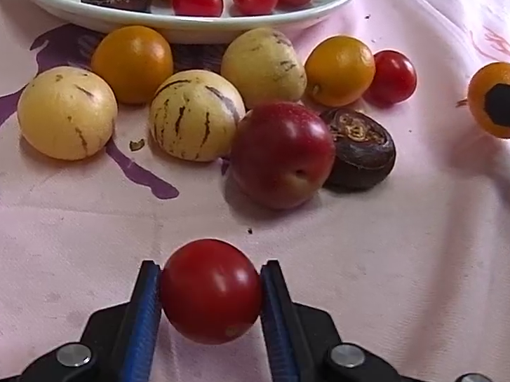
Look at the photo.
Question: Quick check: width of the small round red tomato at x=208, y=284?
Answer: Approximately 1.1 in

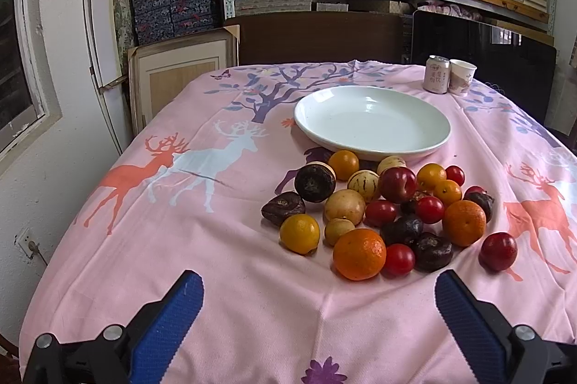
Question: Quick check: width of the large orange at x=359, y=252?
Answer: Approximately 1.8 in

